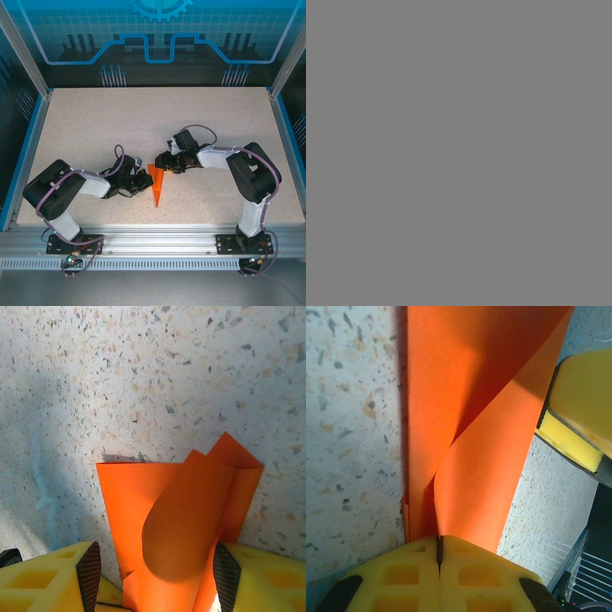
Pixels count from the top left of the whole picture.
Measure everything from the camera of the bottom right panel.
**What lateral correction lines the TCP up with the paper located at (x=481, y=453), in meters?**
right by 0.015

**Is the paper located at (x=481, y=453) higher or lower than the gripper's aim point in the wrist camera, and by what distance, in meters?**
up by 0.033

